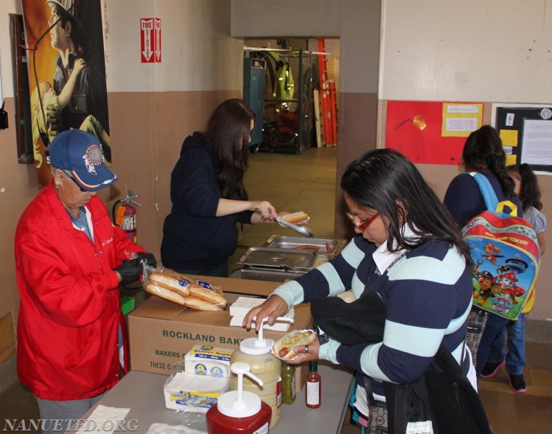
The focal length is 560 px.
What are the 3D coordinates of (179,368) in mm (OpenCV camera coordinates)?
(-315, 499, 1841)

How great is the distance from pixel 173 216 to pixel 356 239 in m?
1.29

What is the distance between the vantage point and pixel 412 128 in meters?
4.24

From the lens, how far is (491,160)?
2.92 metres

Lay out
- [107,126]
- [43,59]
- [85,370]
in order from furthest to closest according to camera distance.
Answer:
[107,126], [43,59], [85,370]

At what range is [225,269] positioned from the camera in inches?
126

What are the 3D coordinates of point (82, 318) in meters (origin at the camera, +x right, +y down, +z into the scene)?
(-0.68, 0.36, 1.98)

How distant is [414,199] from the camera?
1.58m

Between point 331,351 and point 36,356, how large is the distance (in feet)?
3.76

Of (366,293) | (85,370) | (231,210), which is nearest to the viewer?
(366,293)

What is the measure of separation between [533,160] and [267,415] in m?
3.40

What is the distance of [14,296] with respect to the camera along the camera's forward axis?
3.68 meters

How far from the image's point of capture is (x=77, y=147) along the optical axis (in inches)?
78.7

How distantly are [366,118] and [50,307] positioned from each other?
429cm

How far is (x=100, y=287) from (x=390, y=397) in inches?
42.7

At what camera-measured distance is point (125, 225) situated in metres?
4.57

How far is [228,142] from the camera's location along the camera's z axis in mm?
2902

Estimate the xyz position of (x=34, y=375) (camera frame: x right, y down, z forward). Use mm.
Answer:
(-899, 590, 2094)

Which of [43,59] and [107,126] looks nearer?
[43,59]

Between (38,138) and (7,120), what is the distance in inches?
9.7

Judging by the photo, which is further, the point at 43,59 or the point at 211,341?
the point at 43,59

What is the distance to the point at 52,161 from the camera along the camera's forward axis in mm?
2031
